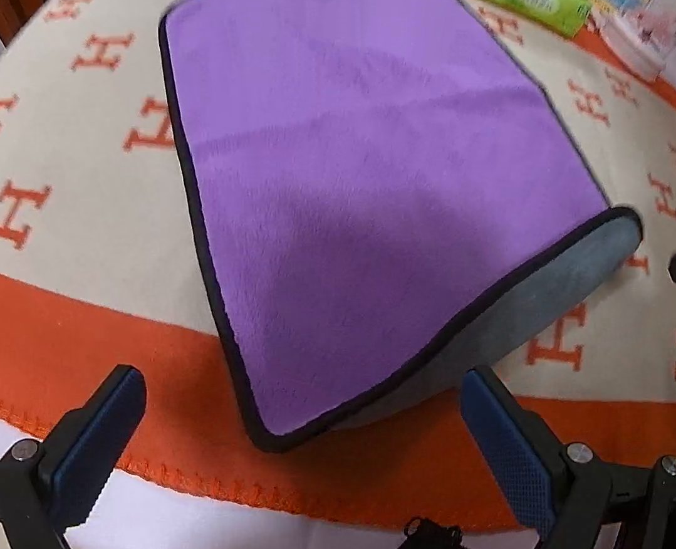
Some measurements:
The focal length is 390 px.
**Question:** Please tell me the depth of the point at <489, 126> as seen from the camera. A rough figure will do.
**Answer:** 10 inches.

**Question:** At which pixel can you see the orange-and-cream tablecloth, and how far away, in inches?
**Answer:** <37, 313>, 6 inches

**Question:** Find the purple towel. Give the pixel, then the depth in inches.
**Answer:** <363, 150>, 9 inches

